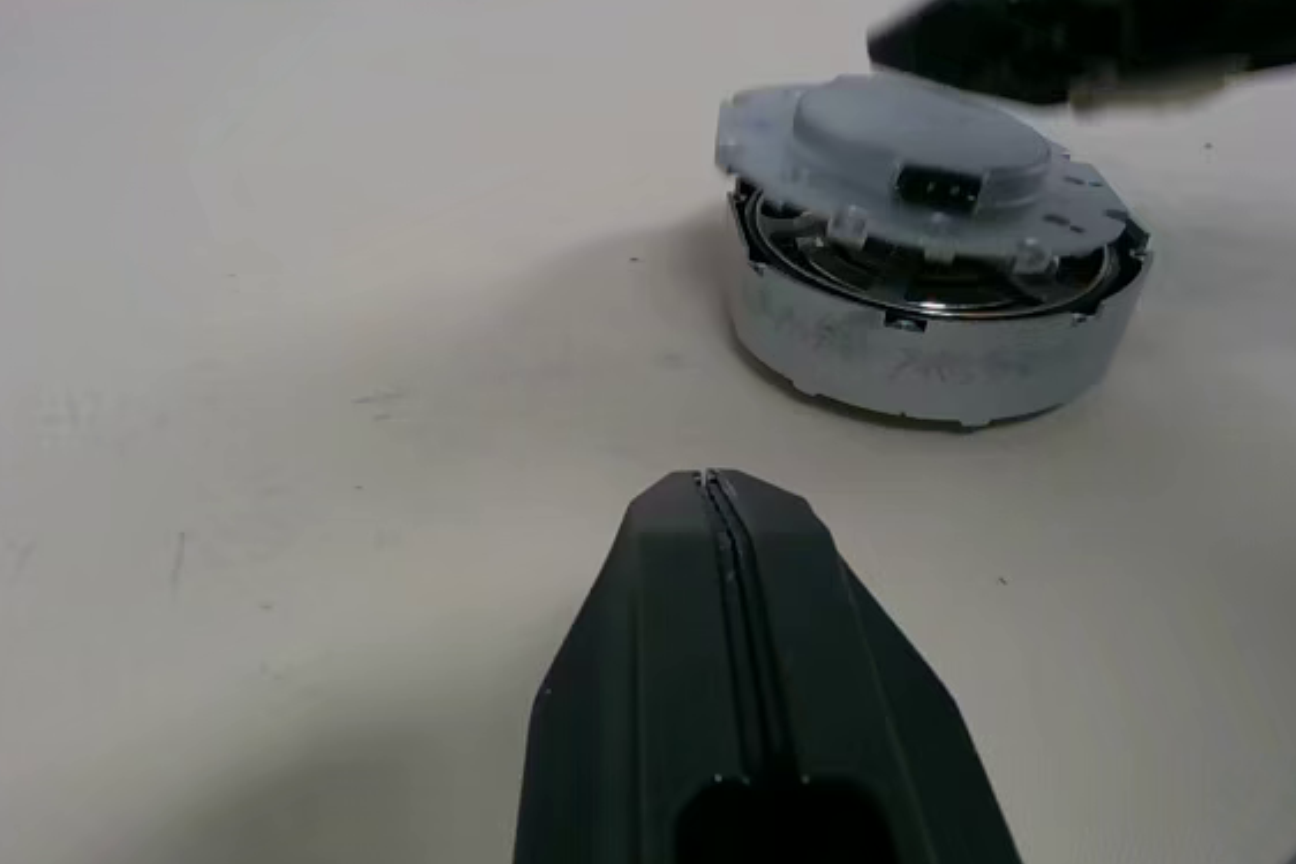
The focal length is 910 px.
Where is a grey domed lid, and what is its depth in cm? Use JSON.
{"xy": [907, 162], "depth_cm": 18.1}
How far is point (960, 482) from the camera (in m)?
0.180
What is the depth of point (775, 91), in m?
0.217
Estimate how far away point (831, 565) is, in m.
0.073
